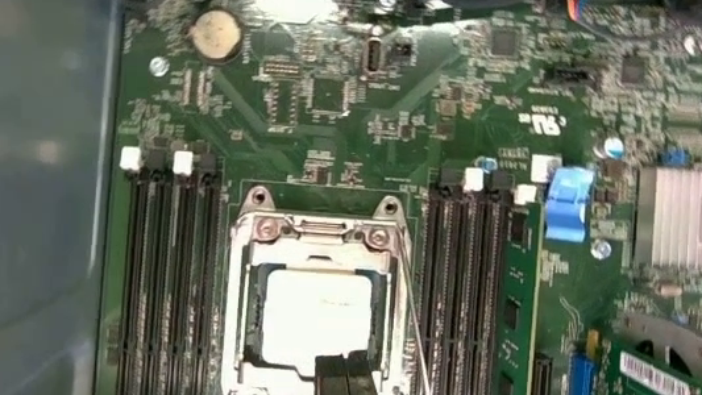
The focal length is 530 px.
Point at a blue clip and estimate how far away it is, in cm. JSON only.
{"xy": [567, 202], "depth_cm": 22.0}
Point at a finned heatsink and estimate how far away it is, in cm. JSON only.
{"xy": [685, 217], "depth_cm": 21.5}
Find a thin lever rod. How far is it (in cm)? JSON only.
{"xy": [423, 368], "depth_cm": 21.9}
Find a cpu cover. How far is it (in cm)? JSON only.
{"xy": [314, 229], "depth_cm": 21.5}
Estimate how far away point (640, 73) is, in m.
0.225
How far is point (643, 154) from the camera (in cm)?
22.5
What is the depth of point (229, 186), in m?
0.220
